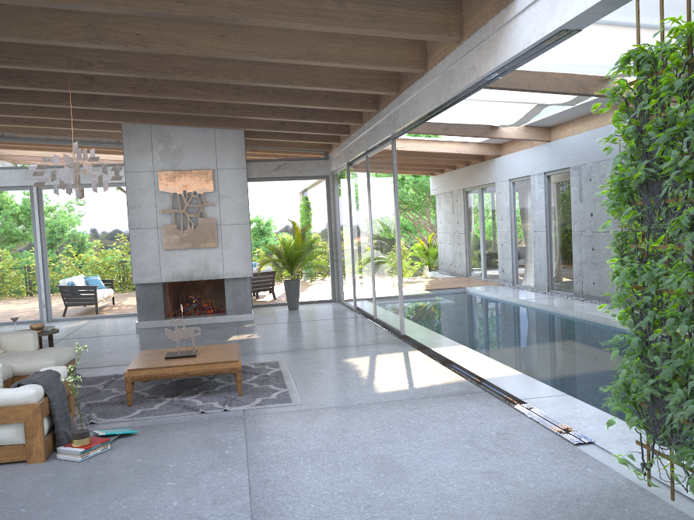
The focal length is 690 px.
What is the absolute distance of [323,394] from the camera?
21.0 feet

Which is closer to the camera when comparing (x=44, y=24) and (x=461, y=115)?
(x=44, y=24)

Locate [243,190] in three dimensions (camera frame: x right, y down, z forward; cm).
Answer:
(-182, -123, 1219)

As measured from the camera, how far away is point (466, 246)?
19.2 meters

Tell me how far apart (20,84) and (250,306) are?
208 inches

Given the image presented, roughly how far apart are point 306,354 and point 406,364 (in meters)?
1.51

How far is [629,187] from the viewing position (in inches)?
144

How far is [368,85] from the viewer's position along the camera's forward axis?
8315 millimetres

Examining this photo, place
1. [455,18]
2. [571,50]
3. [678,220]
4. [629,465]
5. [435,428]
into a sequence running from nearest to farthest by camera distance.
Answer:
[678,220] < [629,465] < [435,428] < [455,18] < [571,50]

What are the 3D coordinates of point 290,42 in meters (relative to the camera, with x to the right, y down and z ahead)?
(-0.56, -2.18, 6.98)

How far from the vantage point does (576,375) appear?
6.88 m

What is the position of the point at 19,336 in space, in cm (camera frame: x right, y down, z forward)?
(-380, 89, 810)

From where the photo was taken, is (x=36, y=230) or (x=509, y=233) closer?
(x=36, y=230)

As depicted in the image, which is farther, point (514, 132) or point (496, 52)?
point (514, 132)

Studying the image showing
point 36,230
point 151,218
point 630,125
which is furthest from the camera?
point 36,230

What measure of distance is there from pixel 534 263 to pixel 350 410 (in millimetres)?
9927

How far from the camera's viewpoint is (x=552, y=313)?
11.5 m

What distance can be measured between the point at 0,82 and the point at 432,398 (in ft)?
21.9

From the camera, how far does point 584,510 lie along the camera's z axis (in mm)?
3525

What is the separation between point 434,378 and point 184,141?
711 centimetres

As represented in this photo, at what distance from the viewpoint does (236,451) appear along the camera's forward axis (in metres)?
4.84

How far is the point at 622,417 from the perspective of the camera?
17.5 ft

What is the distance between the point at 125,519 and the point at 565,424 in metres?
3.10
